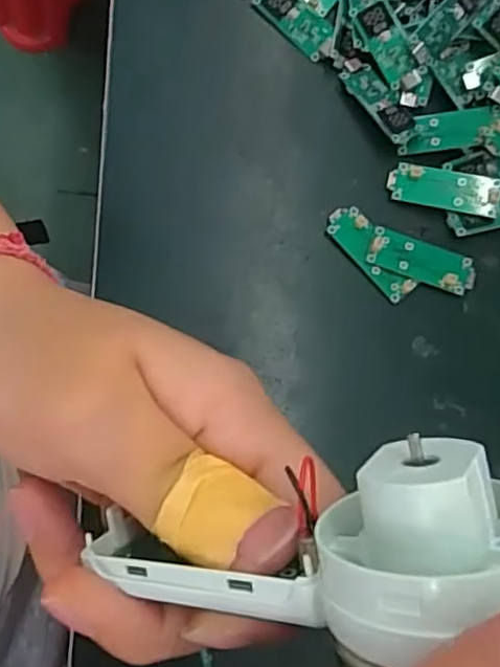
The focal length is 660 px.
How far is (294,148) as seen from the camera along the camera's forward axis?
0.331 m

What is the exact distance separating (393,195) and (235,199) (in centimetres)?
7.7

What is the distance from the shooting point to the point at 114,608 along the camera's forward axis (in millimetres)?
136

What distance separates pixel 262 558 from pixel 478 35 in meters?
0.301

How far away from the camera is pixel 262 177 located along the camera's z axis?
1.071 ft

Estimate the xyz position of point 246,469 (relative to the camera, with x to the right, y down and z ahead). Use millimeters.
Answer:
(-2, 28, 142)

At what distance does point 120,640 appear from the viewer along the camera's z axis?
0.137 metres

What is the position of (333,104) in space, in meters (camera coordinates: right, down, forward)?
(0.040, -0.118, 0.338)

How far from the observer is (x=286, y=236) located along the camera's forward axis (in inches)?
12.70

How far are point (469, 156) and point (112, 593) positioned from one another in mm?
270

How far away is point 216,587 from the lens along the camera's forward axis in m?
0.125

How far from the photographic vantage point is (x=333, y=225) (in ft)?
1.059

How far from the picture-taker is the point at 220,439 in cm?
14.2

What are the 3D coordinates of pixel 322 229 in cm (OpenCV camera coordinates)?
(3.3, -5.1, 32.4)

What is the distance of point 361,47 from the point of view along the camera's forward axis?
337 millimetres
